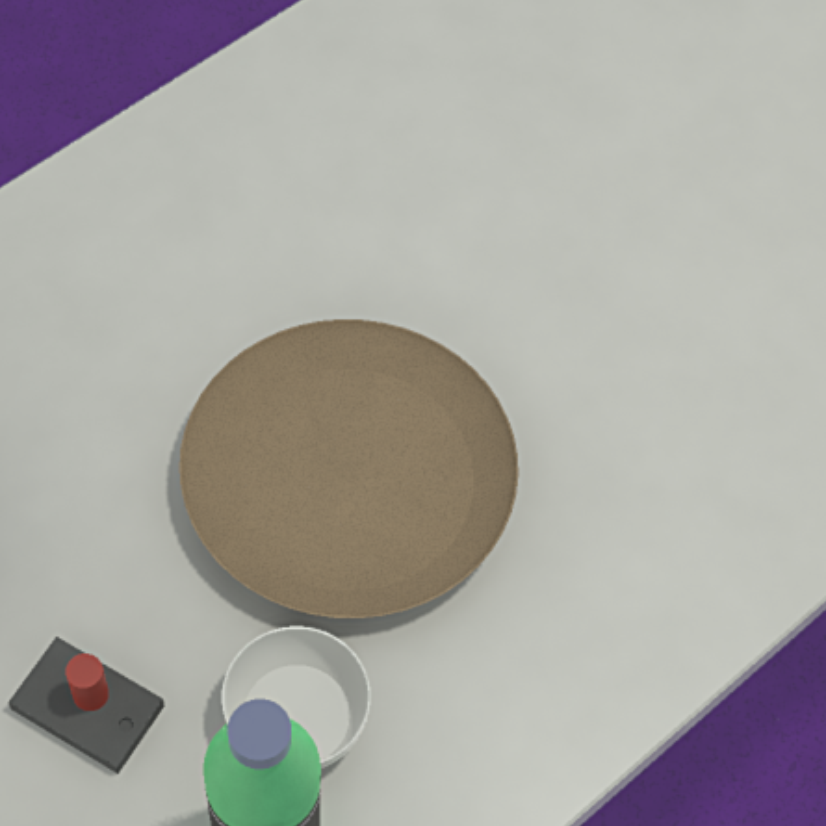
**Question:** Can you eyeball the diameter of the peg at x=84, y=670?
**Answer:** Roughly 2.0 centimeters

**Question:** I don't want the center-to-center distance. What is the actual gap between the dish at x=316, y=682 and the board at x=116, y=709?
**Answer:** Roughly 3.7 centimeters

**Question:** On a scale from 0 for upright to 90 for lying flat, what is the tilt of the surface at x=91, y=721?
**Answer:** Roughly 89 deg

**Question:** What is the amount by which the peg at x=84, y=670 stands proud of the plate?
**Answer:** Roughly 3.6 centimeters

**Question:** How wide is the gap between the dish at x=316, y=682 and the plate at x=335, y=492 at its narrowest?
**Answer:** Roughly 1.2 centimeters

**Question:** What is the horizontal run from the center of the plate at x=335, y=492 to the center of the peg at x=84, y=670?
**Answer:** Roughly 20.6 centimeters

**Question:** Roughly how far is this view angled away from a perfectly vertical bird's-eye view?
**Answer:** Roughly 30 deg

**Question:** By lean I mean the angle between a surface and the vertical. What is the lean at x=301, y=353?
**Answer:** Roughly 57 deg

